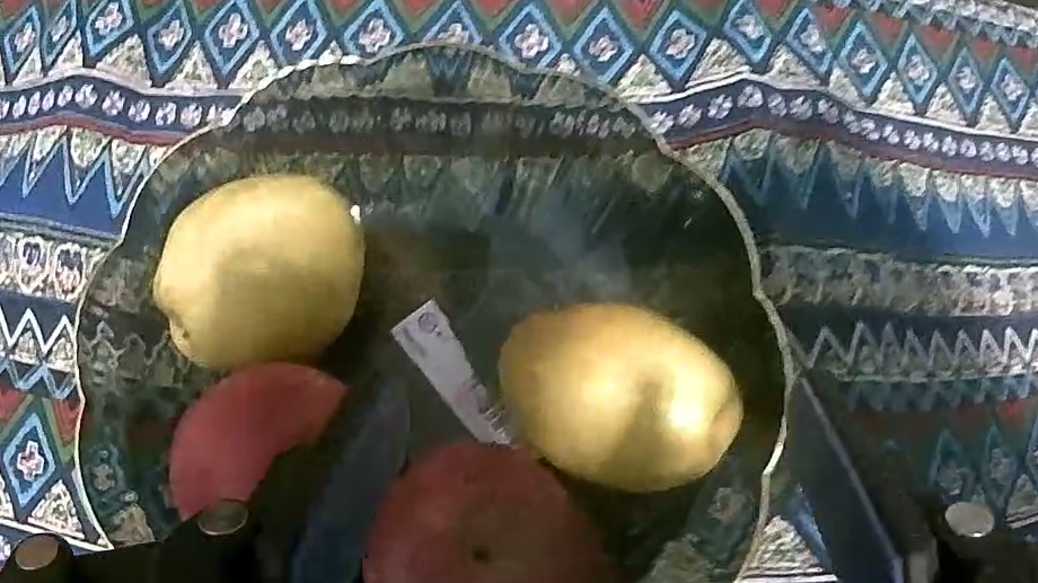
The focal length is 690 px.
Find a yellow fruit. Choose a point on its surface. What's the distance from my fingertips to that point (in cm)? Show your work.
Where the fingertips would meet: at (591, 380), depth ≈ 13.1 cm
Yellow fruit: at (612, 394), depth ≈ 19.5 cm
Ahead = object depth - fingertip depth = 19.5 - 13.1 = 6.4 cm
Right of the fingertips ≈ 0.6 cm
Down from the fingertips ≈ 2.1 cm
Total distance = √(ahead² + right² + down²) = √(6.4² + 0.6² + 2.1²) = 6.8 cm
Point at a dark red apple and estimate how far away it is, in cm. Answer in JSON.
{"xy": [486, 566], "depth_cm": 17.2}
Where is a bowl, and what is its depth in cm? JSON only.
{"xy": [506, 190], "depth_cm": 28.0}
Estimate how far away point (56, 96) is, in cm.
25.1
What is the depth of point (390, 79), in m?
0.29
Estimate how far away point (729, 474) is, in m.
0.21
